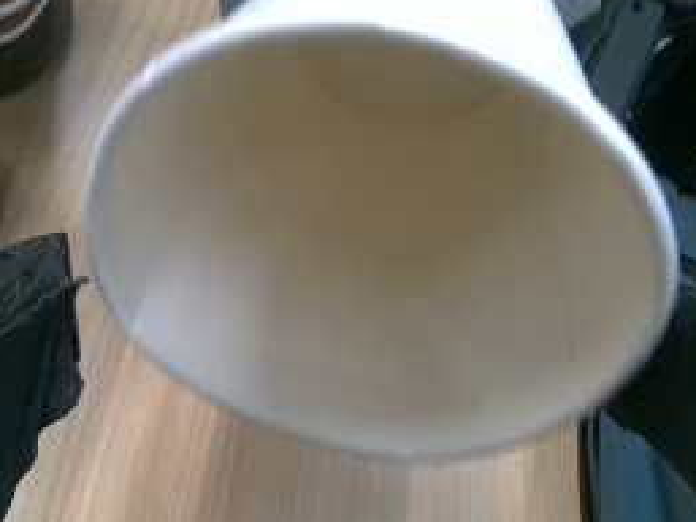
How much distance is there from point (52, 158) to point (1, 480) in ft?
0.550

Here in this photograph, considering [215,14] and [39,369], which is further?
[215,14]

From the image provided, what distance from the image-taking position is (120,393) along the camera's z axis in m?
0.184

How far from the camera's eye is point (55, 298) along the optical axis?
0.081 metres

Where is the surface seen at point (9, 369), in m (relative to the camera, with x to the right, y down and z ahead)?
(-0.044, 0.014, 0.071)

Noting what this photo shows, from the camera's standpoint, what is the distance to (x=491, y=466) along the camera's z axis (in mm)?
226

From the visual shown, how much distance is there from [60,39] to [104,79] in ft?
0.075

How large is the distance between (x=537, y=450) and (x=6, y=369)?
0.689ft

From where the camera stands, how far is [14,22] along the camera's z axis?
0.656 ft

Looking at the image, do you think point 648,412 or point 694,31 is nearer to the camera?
point 648,412

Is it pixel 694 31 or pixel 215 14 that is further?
pixel 694 31

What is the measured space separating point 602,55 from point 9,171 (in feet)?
0.624

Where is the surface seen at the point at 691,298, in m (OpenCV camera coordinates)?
(0.041, 0.005, 0.076)

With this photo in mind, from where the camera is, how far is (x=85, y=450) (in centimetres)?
17.2

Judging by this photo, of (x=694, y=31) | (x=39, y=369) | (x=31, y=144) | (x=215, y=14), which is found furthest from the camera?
(x=694, y=31)

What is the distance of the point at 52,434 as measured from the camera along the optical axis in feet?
0.559

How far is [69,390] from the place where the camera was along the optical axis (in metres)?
0.088

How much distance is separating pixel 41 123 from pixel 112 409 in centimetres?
11.5

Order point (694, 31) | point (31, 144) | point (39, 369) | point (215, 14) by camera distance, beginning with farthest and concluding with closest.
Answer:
point (694, 31) > point (215, 14) > point (31, 144) > point (39, 369)

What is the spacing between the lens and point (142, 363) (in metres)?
0.190

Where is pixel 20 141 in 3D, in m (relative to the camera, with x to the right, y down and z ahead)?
(-0.123, -0.045, 0.206)

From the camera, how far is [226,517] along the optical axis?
18.1 centimetres

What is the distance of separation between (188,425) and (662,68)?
39.9 cm
